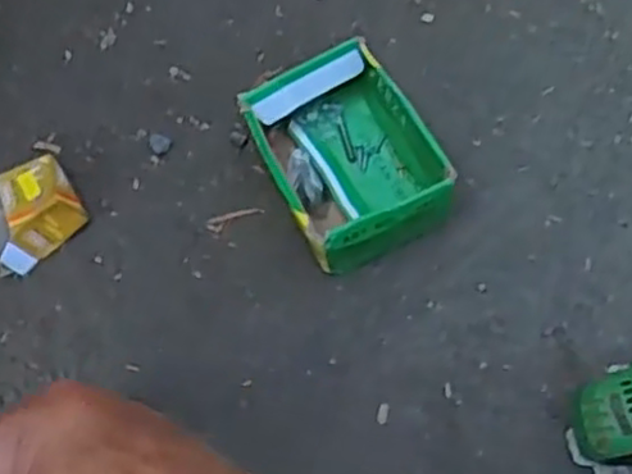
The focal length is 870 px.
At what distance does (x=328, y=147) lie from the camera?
0.637 m

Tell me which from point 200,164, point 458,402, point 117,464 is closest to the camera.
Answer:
point 117,464

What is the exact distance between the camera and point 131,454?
19.0 cm

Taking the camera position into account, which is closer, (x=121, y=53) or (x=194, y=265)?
(x=194, y=265)

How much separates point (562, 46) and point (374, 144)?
162 mm

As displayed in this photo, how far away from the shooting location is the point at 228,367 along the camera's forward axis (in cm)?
60.4

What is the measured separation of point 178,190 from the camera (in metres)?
0.645

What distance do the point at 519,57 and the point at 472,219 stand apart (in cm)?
13.7

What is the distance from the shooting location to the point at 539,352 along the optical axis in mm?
587

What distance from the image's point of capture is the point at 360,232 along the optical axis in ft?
1.856

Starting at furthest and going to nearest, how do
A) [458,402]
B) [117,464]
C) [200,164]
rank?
1. [200,164]
2. [458,402]
3. [117,464]

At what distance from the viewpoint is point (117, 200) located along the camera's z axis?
64.9 cm

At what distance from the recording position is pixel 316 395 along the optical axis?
59.1 cm

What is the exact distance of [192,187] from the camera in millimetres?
645

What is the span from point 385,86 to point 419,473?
26.6 centimetres

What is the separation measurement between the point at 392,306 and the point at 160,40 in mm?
286

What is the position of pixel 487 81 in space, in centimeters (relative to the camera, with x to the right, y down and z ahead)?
(12.9, -11.7, 65.4)

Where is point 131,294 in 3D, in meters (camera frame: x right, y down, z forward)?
(-0.134, 0.042, 0.628)

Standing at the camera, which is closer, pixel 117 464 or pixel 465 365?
pixel 117 464

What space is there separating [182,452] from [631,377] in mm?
409

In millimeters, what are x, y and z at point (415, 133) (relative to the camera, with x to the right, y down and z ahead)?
(68, -70, 593)

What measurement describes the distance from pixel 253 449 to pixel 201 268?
0.133 m

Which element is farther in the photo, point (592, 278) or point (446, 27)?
point (446, 27)
